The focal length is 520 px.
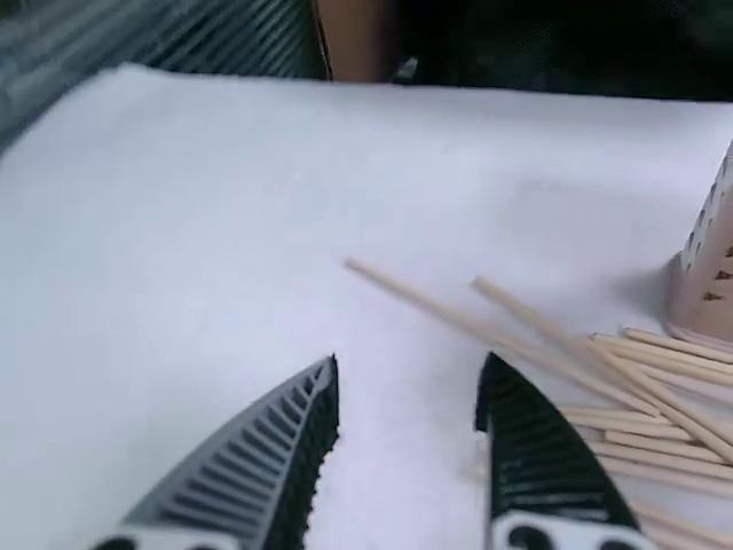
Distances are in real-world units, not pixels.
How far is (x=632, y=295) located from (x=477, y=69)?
0.383 m

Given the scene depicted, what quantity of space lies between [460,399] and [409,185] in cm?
15.7

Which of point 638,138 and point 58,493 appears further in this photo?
point 638,138

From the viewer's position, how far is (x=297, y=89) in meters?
0.455

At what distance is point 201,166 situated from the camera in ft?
1.284

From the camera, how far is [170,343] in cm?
28.1

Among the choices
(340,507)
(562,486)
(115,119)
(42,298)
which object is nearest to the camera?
(562,486)

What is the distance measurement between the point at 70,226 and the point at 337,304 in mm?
203

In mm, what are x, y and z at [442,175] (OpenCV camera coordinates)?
(60, -63, 353)

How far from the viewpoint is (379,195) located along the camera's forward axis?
0.346 m

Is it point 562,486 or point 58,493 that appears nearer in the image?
point 562,486

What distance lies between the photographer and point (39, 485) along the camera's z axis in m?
0.240

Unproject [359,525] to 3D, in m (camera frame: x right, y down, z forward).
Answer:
(0.002, 0.107, 0.217)

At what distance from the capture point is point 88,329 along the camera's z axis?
0.293 metres

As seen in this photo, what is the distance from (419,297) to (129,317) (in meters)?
0.163

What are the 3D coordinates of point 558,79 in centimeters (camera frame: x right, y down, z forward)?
(20.9, -19.3, 53.6)

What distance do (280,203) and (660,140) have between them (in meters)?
0.260

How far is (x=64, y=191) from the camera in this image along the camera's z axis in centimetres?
38.8

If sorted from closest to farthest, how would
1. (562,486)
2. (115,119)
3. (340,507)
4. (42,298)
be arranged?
(562,486), (340,507), (42,298), (115,119)

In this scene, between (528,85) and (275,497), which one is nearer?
(275,497)

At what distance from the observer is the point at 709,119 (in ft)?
1.178

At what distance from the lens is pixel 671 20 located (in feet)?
1.471

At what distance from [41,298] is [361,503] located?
225 millimetres
